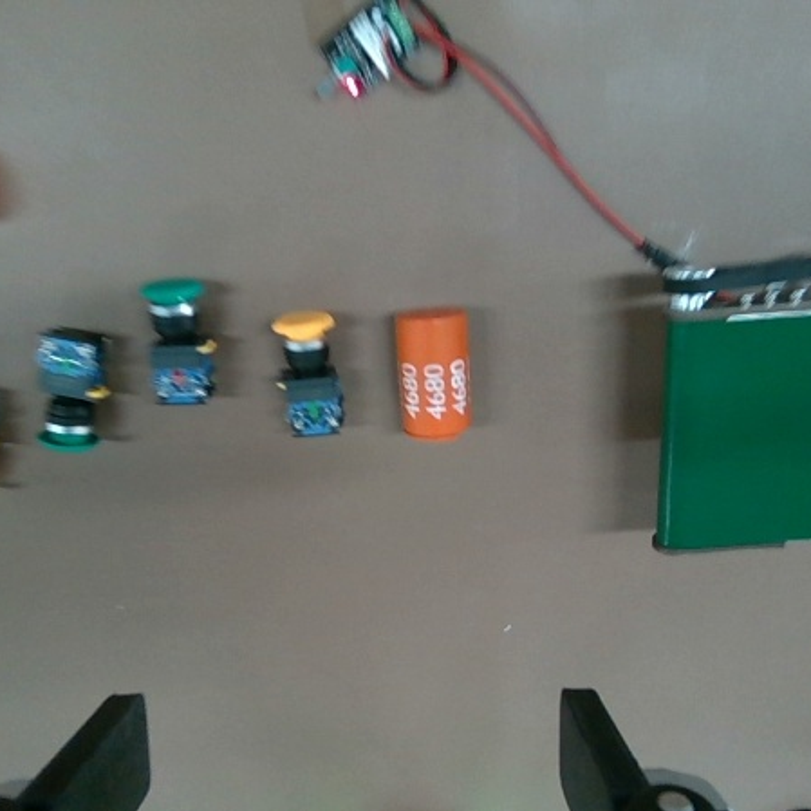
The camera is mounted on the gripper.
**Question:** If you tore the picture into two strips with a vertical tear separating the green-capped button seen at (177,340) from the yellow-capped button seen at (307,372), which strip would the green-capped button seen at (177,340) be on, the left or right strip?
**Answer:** left

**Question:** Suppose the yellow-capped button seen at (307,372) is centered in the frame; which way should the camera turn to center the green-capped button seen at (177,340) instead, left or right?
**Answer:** left

